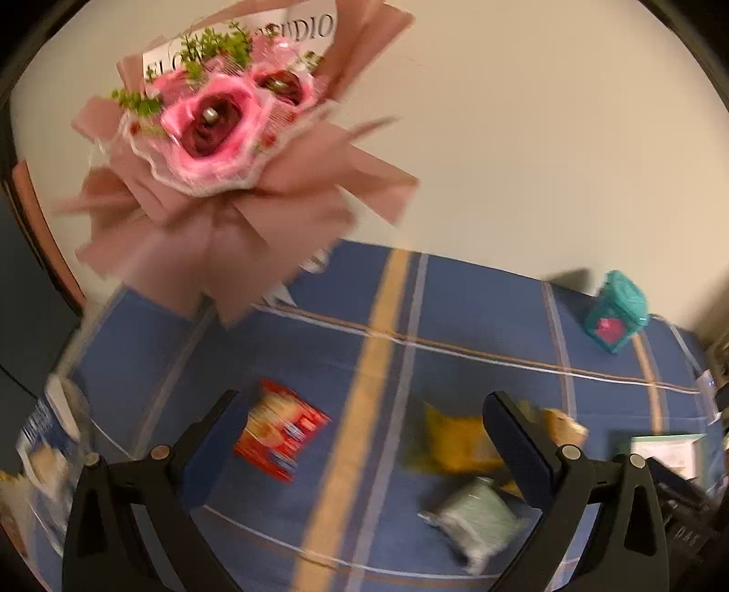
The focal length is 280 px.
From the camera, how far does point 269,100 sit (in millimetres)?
129

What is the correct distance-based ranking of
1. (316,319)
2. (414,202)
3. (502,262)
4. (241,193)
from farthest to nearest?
(502,262)
(414,202)
(316,319)
(241,193)

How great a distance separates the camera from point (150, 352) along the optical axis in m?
0.263

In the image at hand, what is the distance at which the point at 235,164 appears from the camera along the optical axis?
0.136 meters

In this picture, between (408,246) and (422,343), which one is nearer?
(422,343)

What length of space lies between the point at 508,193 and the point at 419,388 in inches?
10.21

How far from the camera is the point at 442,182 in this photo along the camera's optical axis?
12.14 inches

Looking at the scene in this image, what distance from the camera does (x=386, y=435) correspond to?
0.230m

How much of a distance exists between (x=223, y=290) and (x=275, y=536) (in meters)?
0.210

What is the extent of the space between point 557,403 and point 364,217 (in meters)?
0.337

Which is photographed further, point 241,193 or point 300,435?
point 300,435

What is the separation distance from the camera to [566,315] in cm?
32.5

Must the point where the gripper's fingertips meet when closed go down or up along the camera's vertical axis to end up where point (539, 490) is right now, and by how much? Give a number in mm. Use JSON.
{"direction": "down", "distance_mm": 17}

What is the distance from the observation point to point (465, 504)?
6.73 inches

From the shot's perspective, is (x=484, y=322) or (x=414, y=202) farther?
(x=414, y=202)

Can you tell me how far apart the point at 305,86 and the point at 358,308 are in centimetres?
23.8

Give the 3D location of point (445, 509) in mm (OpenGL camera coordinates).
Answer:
(64, -155, -173)

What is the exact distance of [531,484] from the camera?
0.205 ft

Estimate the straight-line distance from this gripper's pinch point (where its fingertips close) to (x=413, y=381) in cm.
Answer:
14.5

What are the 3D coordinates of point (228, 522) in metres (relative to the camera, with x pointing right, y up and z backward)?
(-0.115, -0.178, -0.167)

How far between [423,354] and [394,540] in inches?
7.29

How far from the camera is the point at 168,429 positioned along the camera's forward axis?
212 millimetres

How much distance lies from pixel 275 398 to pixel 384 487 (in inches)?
4.62

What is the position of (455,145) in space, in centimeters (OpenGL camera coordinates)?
(10.7, 19.5, -27.1)

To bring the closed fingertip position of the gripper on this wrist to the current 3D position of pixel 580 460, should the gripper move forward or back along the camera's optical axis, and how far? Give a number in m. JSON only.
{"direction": "back", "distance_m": 0.076}

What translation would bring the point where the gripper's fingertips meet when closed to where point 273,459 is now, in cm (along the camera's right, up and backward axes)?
(-6.8, -7.5, -5.2)

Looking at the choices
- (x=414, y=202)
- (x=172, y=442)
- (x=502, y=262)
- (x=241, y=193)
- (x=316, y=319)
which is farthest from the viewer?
(x=502, y=262)
